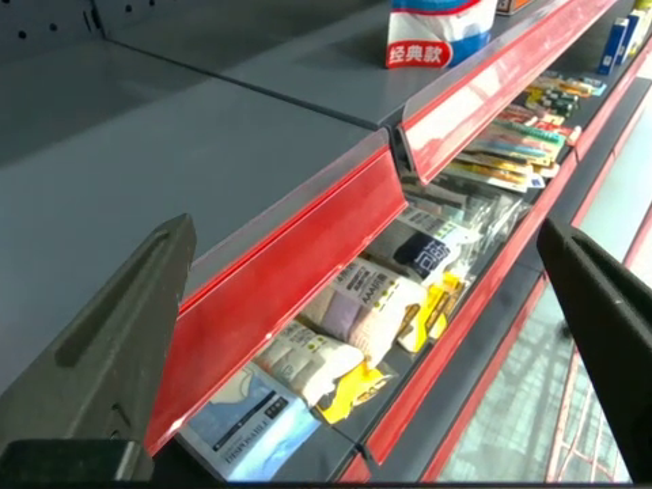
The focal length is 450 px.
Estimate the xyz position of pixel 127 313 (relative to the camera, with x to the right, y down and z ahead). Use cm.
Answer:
(-4.1, 1.4, 9.3)

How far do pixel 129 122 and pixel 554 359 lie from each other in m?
1.230

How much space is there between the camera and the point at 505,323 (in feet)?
3.701

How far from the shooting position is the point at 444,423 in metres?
0.947

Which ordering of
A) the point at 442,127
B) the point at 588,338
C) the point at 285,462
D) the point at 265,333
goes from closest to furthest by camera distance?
1. the point at 588,338
2. the point at 265,333
3. the point at 442,127
4. the point at 285,462

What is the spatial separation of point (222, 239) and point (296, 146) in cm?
8.1

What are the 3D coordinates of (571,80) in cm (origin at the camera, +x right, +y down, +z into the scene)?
(69.4, -46.4, 125.4)

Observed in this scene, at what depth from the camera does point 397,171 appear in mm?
260

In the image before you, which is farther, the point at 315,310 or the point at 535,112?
the point at 535,112

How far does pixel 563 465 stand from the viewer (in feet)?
3.134

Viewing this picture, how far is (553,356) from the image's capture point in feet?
3.915

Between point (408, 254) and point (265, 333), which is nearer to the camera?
point (265, 333)

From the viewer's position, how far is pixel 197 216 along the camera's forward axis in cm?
20.4

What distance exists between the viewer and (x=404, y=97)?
0.282 meters

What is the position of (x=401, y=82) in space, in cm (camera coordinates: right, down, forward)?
(5.0, -10.9, 30.0)

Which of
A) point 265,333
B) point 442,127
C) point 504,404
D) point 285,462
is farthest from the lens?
point 504,404

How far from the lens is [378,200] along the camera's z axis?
0.818 ft

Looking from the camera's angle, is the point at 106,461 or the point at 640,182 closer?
the point at 106,461

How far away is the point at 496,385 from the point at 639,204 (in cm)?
105.2

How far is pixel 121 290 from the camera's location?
99 mm

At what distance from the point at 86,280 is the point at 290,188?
9.6 centimetres

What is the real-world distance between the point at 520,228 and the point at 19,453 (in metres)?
0.860

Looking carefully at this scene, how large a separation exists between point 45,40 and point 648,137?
2358 mm
